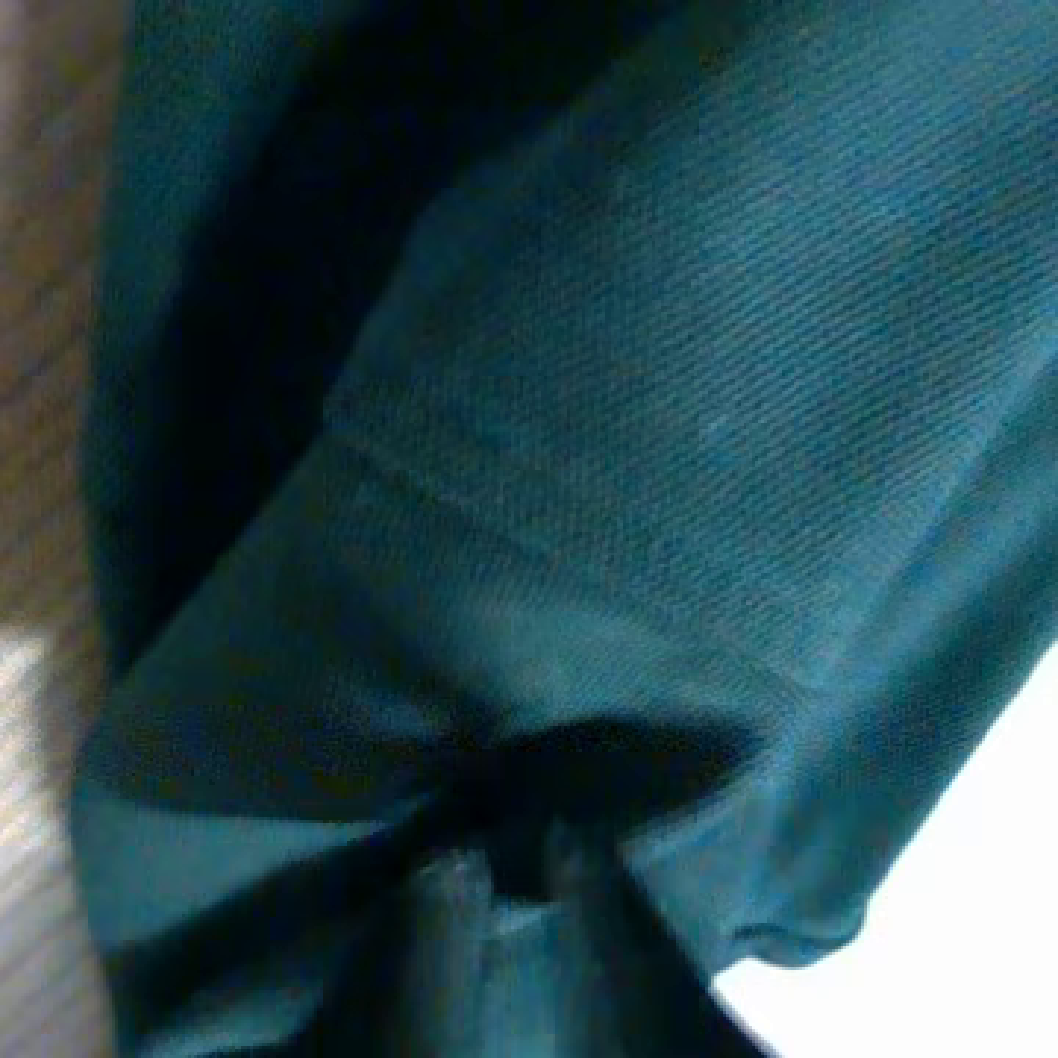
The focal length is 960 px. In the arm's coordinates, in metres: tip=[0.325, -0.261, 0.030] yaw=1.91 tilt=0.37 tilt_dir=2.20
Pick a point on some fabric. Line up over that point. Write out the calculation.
Fabric: at (703, 342)
Going straight down, the gripper lands at: (493, 837)
Gap right in the picture: about 0.015 m
Gap up in the picture: about 0.052 m
Picture right, in the arm's axes = (cos(yaw), sin(yaw)) = (cos(1.91), sin(1.91)) = (-0.333, 0.943)
Picture up, in the arm's axes = (-sin(yaw), cos(yaw)) = (-0.943, -0.333)
Move = gap right * picture right + gap up * picture up = 0.015 * (-0.333, 0.943) + 0.052 * (-0.943, -0.333) = (-0.054, -0.003) m
Goal = tip + move = (0.325, -0.261) + (-0.054, -0.003) = (0.271, -0.264) m
Length of the move = sqrt((-0.054)^2 + (-0.003)^2) = 0.054 m
Lined up before the move (within 0.02 m)? 0.054 >= 0.02, so no
